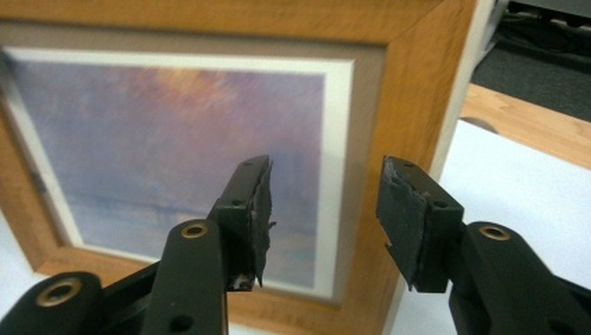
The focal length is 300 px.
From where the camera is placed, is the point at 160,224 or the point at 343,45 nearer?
the point at 343,45

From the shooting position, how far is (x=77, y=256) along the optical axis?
0.649 feet

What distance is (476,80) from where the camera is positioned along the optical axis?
53.31 inches

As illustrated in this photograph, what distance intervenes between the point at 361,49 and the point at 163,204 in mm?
127

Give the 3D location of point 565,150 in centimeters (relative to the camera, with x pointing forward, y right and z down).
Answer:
(30.6, 27.5, -1.7)

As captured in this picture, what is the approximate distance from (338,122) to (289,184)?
3.2cm

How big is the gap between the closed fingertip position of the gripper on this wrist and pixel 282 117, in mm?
33

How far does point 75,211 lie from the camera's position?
0.604 feet

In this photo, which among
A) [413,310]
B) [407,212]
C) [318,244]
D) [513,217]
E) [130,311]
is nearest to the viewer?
[130,311]

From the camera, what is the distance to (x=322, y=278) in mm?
160

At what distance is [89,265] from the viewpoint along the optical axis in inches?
7.63

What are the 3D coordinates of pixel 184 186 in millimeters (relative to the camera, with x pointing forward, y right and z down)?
(154, -56, 10)

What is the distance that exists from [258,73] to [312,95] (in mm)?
24

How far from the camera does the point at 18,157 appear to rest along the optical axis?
0.556ft

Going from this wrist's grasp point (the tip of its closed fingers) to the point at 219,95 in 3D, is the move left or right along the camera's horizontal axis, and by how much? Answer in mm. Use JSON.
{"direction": "left", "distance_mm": 37}

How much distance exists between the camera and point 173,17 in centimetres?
11.7

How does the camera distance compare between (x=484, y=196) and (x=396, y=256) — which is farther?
(x=484, y=196)

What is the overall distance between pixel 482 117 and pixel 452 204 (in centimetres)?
32.6

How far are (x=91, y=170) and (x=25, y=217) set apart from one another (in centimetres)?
6.3

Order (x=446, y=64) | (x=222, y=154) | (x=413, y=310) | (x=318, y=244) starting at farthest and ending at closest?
(x=413, y=310), (x=318, y=244), (x=222, y=154), (x=446, y=64)

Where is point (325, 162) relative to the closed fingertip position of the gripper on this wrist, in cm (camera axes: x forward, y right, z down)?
(0.6, 0.3, -0.8)

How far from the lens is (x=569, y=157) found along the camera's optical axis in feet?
0.983

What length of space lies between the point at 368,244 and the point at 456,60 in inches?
3.00

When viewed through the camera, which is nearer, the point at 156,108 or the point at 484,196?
the point at 156,108

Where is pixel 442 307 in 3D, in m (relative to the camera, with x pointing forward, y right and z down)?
(0.201, 0.099, 0.094)

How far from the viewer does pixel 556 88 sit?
128.8 cm

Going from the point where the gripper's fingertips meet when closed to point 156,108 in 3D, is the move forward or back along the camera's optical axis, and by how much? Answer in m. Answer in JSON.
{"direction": "forward", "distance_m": 0.025}
